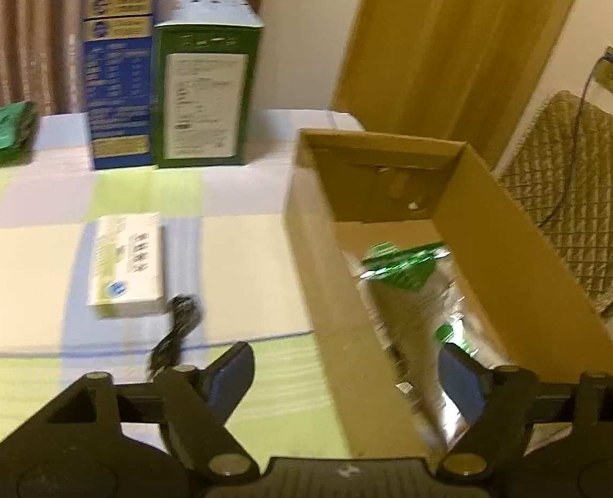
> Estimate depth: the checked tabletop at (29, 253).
14.9 in.
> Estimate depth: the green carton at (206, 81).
17.6 in.
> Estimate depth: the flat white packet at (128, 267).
14.4 in.
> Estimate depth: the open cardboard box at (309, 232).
14.5 in.
